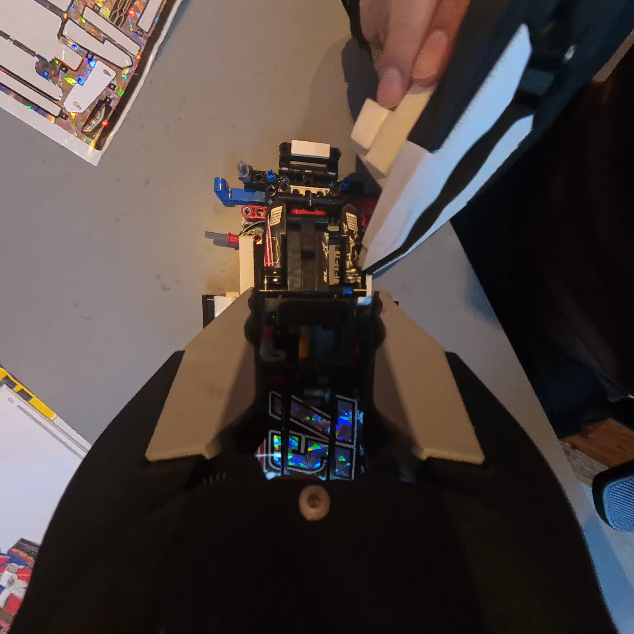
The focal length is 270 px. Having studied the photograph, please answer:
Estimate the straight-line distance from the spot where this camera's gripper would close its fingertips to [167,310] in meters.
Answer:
0.115

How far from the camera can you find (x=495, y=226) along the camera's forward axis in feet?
1.016

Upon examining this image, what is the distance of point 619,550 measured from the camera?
44.39 inches

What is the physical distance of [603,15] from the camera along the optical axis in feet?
0.305

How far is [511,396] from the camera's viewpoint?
231 mm

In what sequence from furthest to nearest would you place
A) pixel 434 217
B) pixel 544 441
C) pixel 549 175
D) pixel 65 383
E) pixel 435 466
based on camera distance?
pixel 549 175 > pixel 544 441 > pixel 65 383 > pixel 434 217 > pixel 435 466

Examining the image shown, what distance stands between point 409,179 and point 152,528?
13.3cm

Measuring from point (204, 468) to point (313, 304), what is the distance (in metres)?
0.099

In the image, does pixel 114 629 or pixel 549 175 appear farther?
pixel 549 175

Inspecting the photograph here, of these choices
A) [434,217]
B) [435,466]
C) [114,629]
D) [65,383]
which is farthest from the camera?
[65,383]

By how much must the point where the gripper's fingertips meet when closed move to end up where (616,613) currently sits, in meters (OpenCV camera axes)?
(0.305, 0.316, 0.118)

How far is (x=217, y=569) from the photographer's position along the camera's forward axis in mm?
42

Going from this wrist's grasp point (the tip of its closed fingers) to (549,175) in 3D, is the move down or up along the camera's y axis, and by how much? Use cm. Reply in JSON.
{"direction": "up", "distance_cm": 12.8}

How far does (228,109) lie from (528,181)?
1.008 feet

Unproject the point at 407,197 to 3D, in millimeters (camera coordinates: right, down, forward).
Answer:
(40, -53, 118)

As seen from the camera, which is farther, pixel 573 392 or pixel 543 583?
pixel 573 392

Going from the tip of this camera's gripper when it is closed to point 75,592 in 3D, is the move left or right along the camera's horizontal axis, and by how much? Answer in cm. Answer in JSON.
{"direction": "left", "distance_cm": 3.7}

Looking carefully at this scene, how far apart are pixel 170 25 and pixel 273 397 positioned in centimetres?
24.5

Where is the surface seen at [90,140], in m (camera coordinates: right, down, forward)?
(-0.148, -0.116, 0.175)

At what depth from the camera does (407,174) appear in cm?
11.1

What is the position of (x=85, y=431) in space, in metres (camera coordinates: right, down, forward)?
(-0.169, 0.084, 0.194)

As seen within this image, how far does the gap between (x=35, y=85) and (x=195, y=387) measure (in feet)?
0.773

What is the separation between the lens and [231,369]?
0.084m

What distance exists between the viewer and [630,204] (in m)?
0.204

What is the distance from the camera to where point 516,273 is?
0.311m

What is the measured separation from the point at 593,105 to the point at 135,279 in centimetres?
41.3

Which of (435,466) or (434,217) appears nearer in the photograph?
(435,466)
